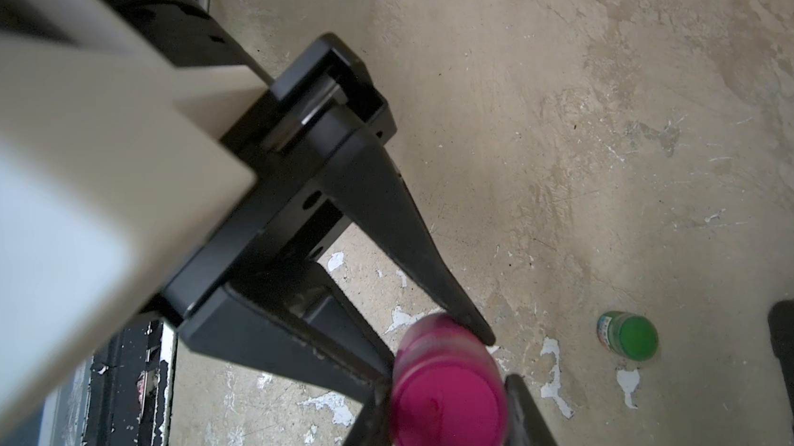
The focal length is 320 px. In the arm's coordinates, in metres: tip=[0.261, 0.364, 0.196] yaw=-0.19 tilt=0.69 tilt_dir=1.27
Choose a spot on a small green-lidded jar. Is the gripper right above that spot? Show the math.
Small green-lidded jar: pixel (626, 331)
Spot straight below the gripper: (444, 396)
Gap right in the image ≈ 0.158 m
Gap up in the image ≈ 0.001 m
Image right, in the arm's axes = (cos(yaw), sin(yaw)) = (cos(-0.19), sin(-0.19)) = (0.982, -0.189)
Image up, in the arm's axes = (-sin(yaw), cos(yaw)) = (0.189, 0.982)
Move = gap right × image right + gap up × image up = 0.158 × (0.982, -0.189) + 0.001 × (0.189, 0.982) = (0.155, -0.029) m
Goal = tip + move = (0.261, 0.364) + (0.155, -0.029) = (0.416, 0.335) m
Length of the move = √(0.155² + (-0.029)²) = 0.158 m
Lined up (within 0.02 m)? 0.158 ≥ 0.02, so no
